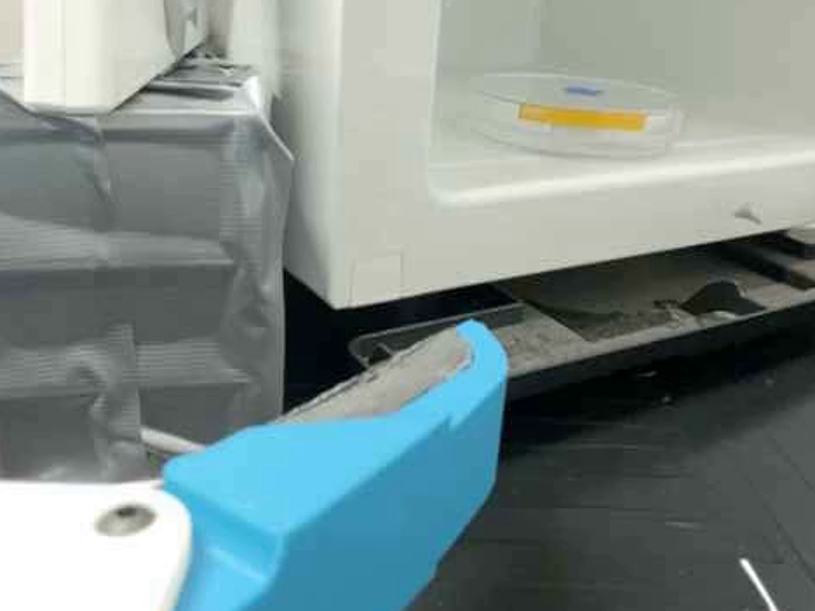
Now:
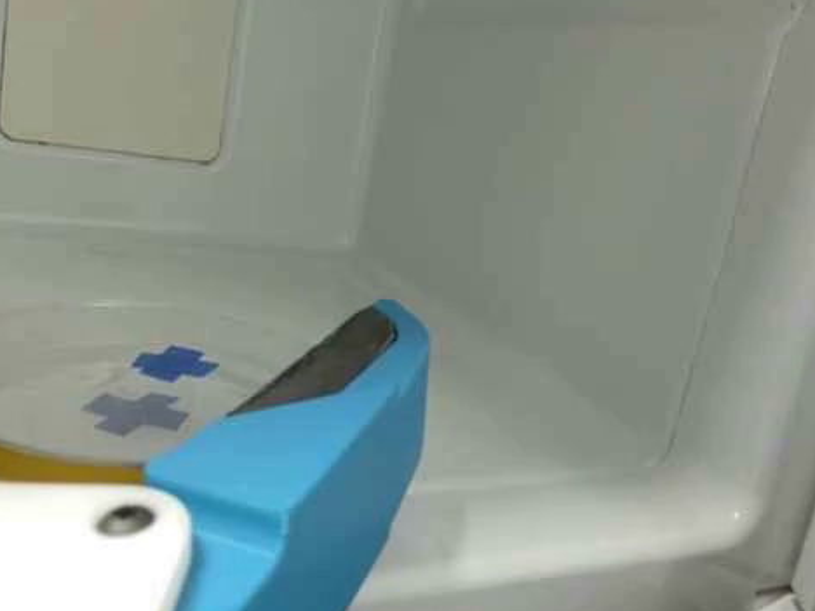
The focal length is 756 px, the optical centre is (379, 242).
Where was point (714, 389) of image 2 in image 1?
out of view
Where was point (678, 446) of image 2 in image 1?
out of view
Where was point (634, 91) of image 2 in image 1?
out of view
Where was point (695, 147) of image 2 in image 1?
out of view
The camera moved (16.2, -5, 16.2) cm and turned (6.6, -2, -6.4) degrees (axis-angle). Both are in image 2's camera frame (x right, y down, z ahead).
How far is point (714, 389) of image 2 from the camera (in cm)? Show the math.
In image 1: out of view, so can't triangulate
Depth: about 20.3 cm
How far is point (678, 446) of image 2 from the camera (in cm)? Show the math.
In image 1: out of view, so can't triangulate
Depth: about 21.0 cm
